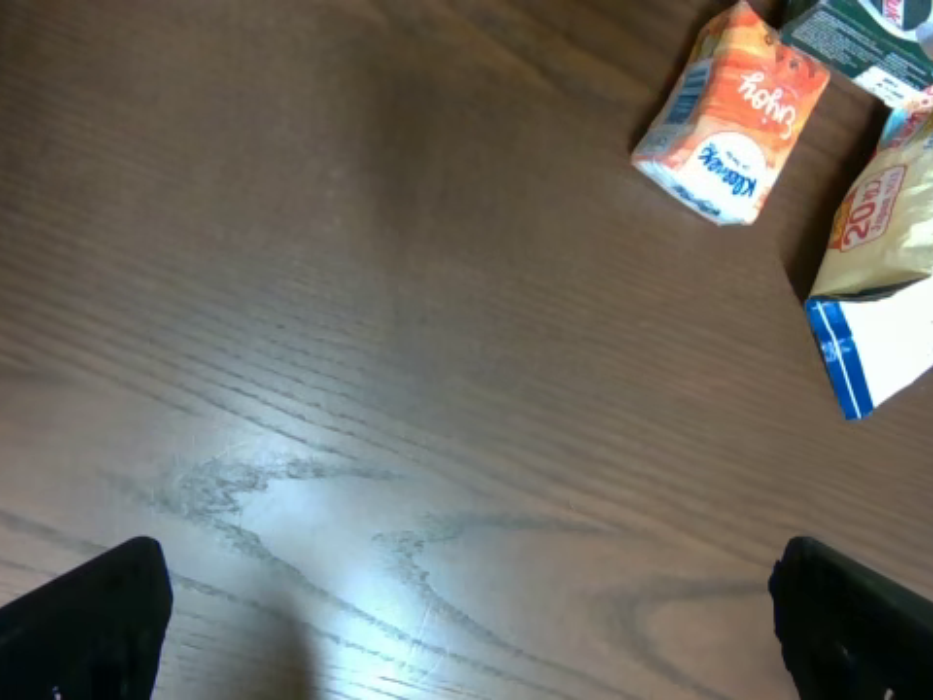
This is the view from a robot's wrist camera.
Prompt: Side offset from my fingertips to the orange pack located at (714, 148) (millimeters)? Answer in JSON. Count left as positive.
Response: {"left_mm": -98}

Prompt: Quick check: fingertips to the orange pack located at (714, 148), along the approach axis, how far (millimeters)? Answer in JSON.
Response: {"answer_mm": 186}

